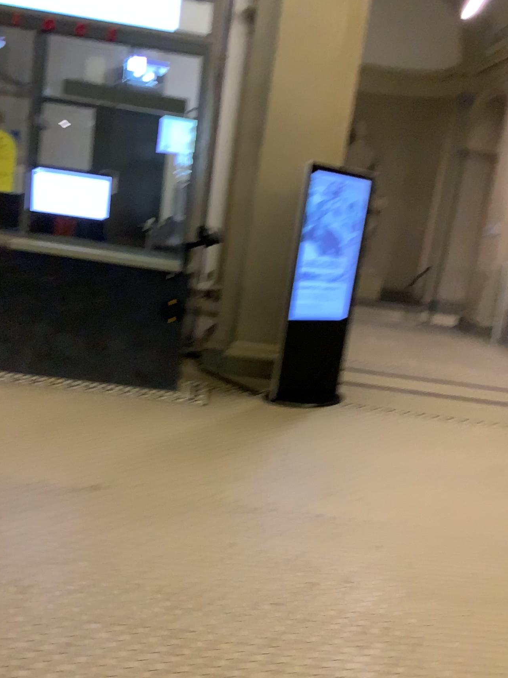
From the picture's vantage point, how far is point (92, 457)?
3.31 metres

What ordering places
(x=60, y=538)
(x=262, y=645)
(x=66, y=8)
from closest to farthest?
(x=262, y=645) → (x=60, y=538) → (x=66, y=8)

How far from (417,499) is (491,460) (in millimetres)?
994

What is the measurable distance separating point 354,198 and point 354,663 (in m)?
3.47

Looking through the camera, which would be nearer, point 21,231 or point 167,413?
point 167,413

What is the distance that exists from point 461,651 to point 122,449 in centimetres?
200

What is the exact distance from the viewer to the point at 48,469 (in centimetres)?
309

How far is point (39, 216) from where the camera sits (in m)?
4.63

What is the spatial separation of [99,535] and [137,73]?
11.2 feet

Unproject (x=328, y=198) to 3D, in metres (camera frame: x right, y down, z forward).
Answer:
(0.55, -1.03, 4.64)

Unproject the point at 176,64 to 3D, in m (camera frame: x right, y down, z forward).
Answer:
(-0.57, -2.01, 4.61)

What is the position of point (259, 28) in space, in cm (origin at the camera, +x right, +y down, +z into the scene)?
(4, -221, 448)

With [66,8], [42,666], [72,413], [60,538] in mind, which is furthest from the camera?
[66,8]

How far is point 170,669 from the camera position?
75.0 inches

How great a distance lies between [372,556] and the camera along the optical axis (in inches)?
107

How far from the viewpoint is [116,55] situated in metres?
4.56

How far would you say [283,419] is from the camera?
436cm

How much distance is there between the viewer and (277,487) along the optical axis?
3276 millimetres

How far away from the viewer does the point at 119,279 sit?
181 inches

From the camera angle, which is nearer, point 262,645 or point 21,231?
point 262,645

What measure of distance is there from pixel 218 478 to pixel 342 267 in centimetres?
222

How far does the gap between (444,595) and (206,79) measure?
3565mm

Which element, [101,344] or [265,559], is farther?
[101,344]
